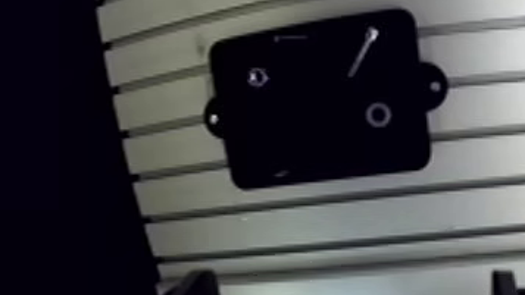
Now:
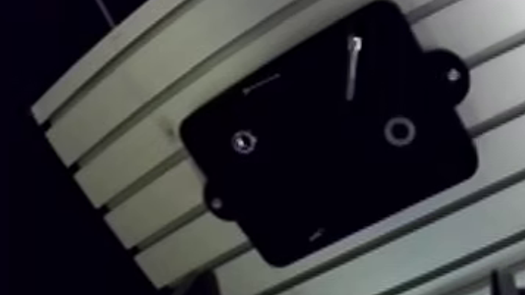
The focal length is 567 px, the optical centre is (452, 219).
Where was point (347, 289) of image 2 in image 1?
[286, 231]
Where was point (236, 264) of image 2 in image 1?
[205, 177]
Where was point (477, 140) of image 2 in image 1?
[434, 144]
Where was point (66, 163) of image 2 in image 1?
[103, 39]
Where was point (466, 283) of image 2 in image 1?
[381, 261]
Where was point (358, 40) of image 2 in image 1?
[375, 32]
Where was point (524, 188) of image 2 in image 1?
[457, 197]
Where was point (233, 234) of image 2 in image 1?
[215, 149]
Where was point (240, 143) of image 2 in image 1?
[253, 77]
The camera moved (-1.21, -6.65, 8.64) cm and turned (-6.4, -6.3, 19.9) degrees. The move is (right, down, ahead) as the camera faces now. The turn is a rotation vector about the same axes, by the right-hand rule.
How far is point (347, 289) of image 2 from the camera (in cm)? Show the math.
Same point in image 1: (286, 231)
Lens distortion: too large to triangulate
Depth ≈ 49.5 cm
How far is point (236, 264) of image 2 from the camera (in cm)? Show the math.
Same point in image 1: (205, 177)
Lens distortion: too large to triangulate
Depth ≈ 48.0 cm
